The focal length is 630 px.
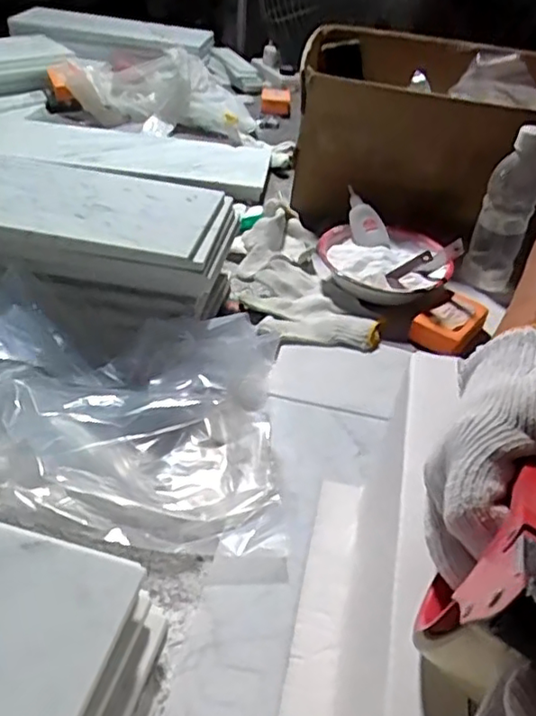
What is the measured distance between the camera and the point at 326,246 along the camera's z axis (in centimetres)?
81.8

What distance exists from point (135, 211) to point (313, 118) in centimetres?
32.6

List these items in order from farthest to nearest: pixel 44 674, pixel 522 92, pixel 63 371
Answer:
pixel 522 92
pixel 63 371
pixel 44 674

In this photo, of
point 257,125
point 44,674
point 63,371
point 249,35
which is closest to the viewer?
point 44,674

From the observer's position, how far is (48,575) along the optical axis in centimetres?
41.5

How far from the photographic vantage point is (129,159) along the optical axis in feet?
3.420

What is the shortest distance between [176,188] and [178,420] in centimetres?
30.6

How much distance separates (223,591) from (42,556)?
0.461 ft

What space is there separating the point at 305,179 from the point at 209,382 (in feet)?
1.335

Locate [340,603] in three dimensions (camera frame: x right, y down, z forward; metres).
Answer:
(0.056, 0.187, 0.485)

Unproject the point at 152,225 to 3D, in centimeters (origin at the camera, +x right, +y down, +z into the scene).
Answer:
(-11.7, -13.4, 64.3)

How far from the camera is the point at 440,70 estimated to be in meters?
1.029

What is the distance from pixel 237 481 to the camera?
1.874 ft

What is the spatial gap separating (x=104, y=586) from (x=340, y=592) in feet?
0.602

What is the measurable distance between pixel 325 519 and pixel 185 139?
2.614ft

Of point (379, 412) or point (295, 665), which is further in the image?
point (379, 412)

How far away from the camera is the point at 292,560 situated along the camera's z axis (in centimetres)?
50.5

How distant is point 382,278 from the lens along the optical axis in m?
0.762

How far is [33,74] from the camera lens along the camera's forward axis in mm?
1273

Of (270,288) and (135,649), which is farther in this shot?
(270,288)

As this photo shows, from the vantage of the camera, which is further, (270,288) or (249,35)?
(249,35)

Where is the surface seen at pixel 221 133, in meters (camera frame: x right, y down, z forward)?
(-0.084, -0.399, 1.125)

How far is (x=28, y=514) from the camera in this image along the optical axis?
509 mm
